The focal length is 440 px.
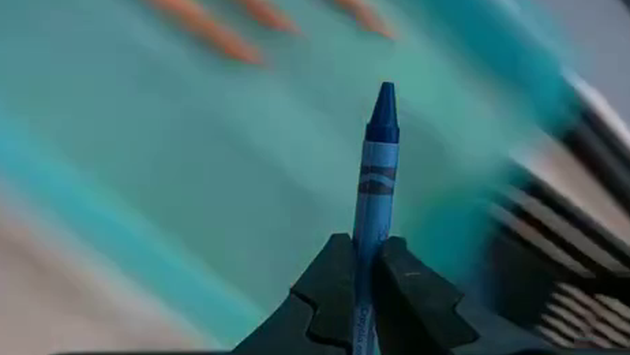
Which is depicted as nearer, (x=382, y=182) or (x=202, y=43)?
(x=382, y=182)

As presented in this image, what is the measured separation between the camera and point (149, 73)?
0.714 ft

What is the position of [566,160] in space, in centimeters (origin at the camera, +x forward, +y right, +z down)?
(25.9, 15.1, -1.0)

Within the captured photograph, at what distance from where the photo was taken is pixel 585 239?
21.4 cm

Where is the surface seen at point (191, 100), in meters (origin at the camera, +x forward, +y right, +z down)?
(0.221, -0.060, -0.038)

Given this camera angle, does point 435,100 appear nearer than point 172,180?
No

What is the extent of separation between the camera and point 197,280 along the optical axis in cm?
21.6

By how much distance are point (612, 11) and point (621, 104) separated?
11.09 inches

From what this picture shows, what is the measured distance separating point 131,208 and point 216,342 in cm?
7.6

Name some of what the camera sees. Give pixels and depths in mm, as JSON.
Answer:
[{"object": "blue crayon", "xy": [374, 176], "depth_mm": 100}]

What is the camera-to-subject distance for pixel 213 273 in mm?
218

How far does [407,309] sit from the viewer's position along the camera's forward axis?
0.247ft

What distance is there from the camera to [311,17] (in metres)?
0.233

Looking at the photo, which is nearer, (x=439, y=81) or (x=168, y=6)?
(x=168, y=6)

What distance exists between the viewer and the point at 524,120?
0.216 m

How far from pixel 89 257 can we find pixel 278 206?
0.298ft

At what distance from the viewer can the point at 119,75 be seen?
21.5cm

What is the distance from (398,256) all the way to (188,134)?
0.504 feet
